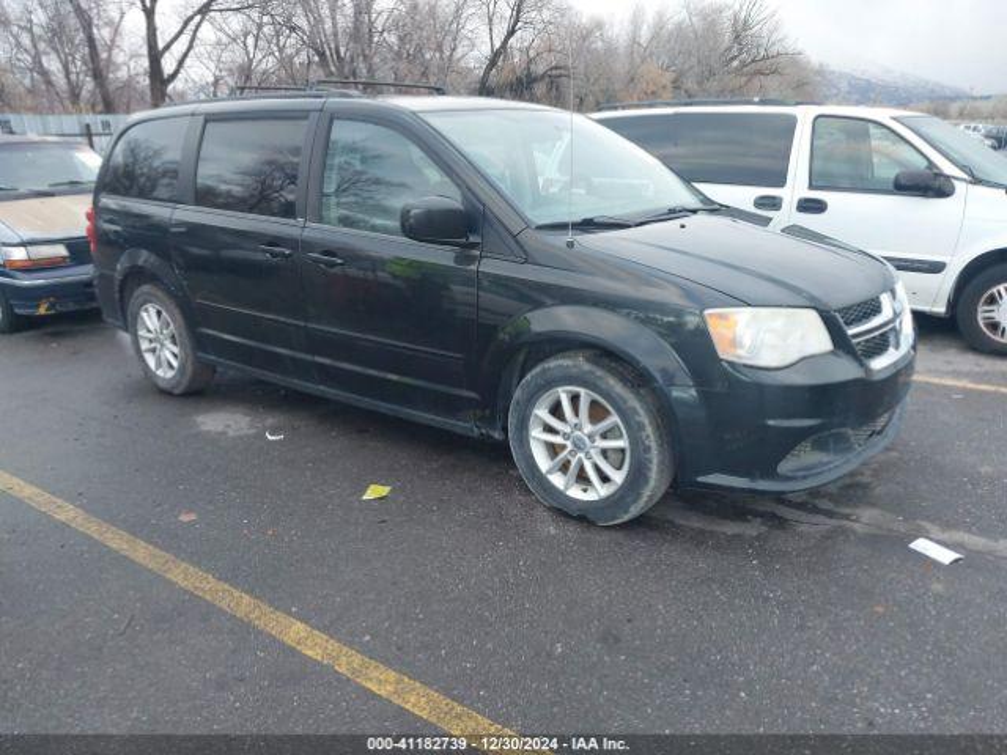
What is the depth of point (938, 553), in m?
3.186
